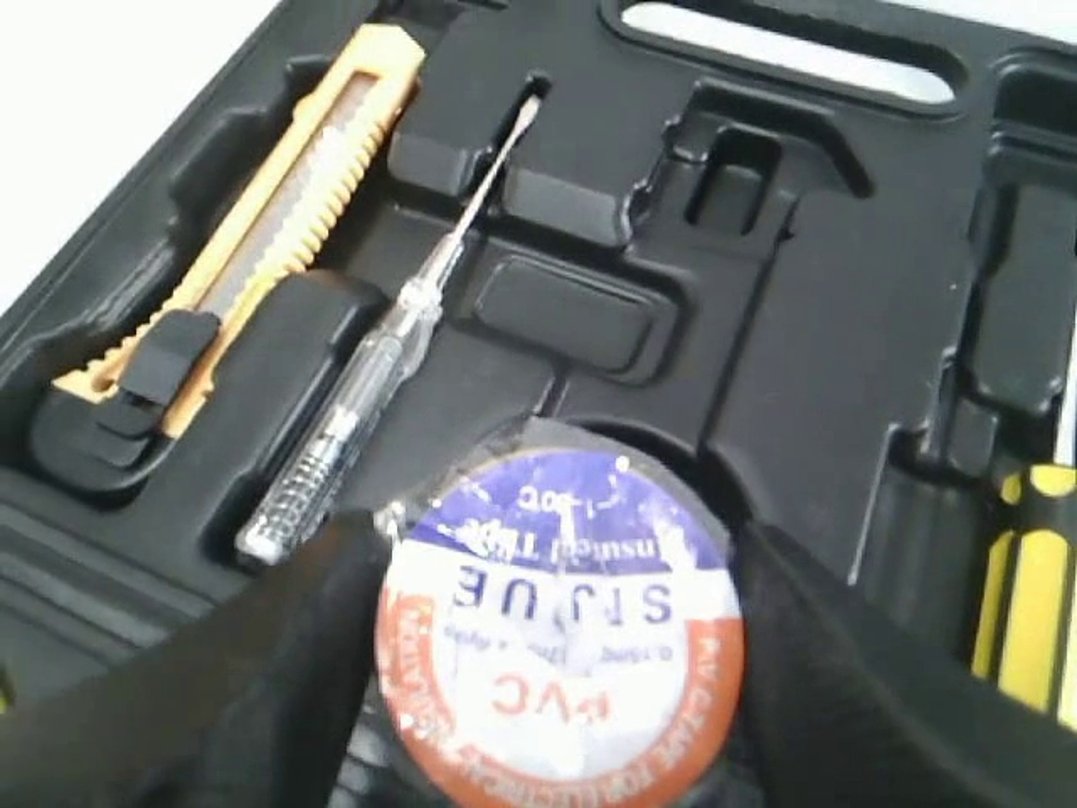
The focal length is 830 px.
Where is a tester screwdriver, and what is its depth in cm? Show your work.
Location: (372, 388)
Endpoints: (379, 321), (426, 351)
Size in pixels = √((426 − 379)² + (351 − 321)²) = 56 px
Real size ≈ 1.3 cm
Depth = focal length × real size / size in pixels = 830 × 1.3 / 56 = 19.3 cm
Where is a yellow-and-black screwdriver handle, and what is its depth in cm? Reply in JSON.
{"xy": [1027, 574], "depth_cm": 15.9}
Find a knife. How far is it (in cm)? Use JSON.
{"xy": [254, 236], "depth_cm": 21.0}
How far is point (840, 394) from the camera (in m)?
0.17
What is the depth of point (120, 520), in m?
0.16
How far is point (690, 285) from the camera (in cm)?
20.0
